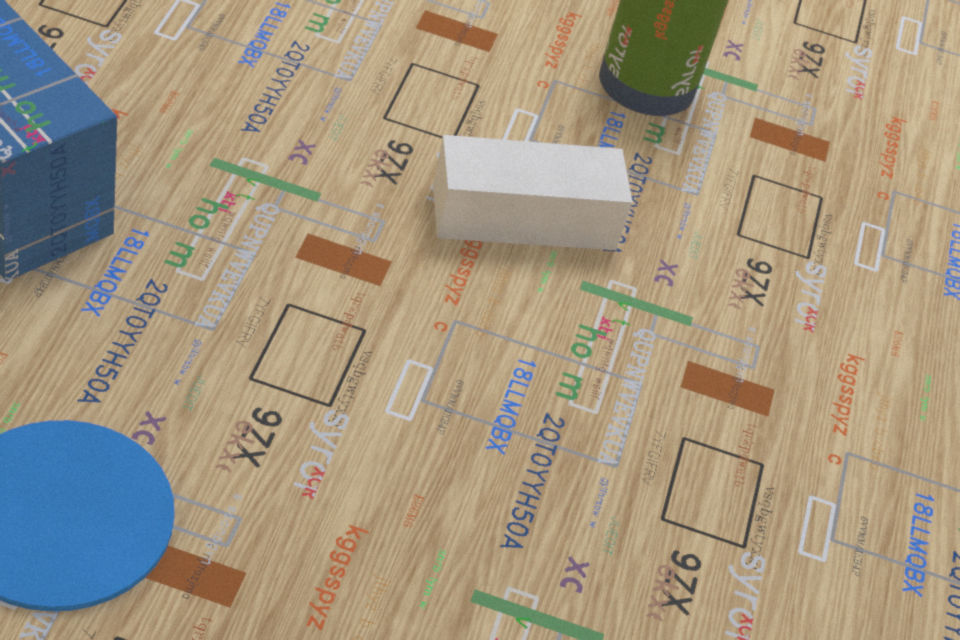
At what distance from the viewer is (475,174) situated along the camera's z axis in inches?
35.09

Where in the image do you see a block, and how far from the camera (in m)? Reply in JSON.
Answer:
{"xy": [530, 193], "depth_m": 0.889}

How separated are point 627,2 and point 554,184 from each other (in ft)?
0.44

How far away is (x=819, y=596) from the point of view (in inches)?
31.38

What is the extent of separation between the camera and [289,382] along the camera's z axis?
826 millimetres

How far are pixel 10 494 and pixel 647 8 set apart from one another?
0.43 metres

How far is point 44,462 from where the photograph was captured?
2.514ft

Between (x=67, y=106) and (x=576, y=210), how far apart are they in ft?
0.85

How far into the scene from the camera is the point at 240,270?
868 mm

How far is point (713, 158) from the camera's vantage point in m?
0.99

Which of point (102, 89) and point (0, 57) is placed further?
point (102, 89)

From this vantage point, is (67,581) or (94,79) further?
(94,79)

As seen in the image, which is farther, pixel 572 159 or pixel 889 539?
pixel 572 159

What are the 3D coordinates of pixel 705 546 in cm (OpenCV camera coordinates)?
(10.4, 10.4, 80.5)

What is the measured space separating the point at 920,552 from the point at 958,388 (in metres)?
0.11

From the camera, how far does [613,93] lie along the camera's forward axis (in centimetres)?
100.4

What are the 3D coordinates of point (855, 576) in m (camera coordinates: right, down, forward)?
(0.173, 0.118, 0.808)

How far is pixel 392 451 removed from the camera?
0.81 metres
